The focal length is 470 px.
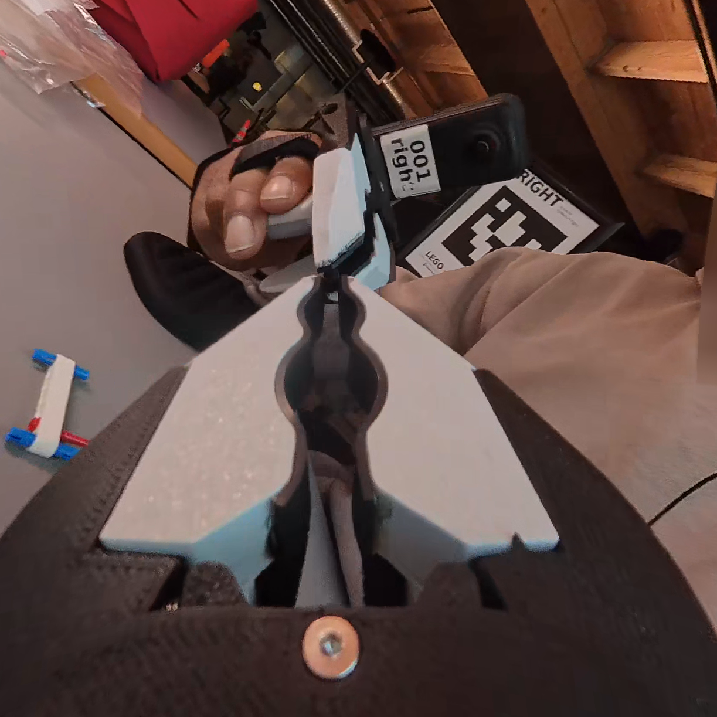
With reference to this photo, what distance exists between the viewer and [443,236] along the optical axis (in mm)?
874

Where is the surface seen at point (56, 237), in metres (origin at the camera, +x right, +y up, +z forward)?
(-0.188, 0.076, 0.280)

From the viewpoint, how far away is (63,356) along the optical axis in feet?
0.709

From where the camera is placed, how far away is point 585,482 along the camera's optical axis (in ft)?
0.251

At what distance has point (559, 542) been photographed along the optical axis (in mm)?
68

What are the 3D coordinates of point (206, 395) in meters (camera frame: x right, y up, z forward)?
(-0.029, -0.006, 0.088)

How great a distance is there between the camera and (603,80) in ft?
13.404

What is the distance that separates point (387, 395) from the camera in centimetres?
9.0

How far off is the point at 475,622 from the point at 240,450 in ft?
0.138

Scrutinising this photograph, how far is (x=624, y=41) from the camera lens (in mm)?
3879

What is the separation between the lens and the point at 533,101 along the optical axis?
14.208 feet

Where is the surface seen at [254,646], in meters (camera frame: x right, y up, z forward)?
(-0.011, -0.030, 0.052)

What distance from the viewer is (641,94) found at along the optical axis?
4.121 meters
